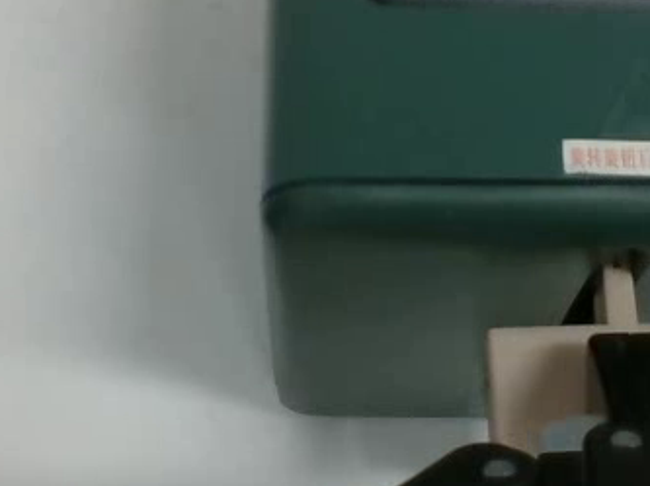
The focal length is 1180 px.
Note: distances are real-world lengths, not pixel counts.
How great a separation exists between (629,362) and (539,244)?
0.027 metres

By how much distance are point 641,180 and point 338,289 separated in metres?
0.060

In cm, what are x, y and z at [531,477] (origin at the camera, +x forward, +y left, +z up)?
(14.0, -2.5, -2.8)

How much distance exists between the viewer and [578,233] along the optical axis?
0.194m

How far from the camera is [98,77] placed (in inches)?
14.80

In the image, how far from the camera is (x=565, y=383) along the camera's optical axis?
0.659 feet

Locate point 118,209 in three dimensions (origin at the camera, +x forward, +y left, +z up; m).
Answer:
(0.359, 0.061, 0.010)

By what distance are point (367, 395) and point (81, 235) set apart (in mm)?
106

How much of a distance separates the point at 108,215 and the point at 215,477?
8.5 cm

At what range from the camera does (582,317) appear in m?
0.228

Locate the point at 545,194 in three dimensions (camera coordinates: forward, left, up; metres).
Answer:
(0.191, -0.036, 0.008)

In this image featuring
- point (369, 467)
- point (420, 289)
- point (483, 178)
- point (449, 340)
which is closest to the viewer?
point (483, 178)

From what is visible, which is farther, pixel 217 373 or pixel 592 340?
pixel 217 373

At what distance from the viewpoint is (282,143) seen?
19.6cm

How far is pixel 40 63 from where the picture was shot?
377 millimetres

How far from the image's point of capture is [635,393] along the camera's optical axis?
16.8 centimetres

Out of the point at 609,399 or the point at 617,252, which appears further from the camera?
the point at 617,252

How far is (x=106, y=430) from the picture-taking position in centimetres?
33.5

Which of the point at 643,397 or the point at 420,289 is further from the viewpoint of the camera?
the point at 420,289

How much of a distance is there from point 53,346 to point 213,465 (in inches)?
2.25

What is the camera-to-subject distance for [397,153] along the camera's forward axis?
192 millimetres

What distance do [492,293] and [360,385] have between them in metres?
0.083

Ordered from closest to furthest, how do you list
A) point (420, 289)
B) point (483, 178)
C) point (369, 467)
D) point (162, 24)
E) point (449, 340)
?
point (483, 178) < point (420, 289) < point (449, 340) < point (369, 467) < point (162, 24)
